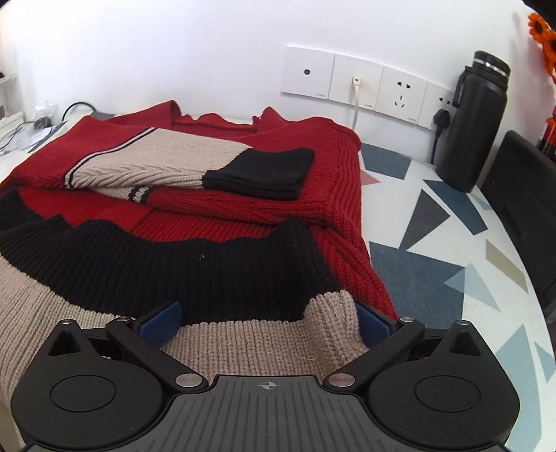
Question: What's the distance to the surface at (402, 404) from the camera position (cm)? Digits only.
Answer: 4.5

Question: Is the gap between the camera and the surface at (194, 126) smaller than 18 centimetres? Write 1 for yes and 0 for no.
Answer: 0

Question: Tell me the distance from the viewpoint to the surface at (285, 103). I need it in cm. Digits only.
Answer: 42.4

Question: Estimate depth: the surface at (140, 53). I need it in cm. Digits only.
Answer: 39.1

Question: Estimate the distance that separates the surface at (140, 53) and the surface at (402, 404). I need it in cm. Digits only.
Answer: 62.2

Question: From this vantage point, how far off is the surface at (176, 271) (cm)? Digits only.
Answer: 16.6

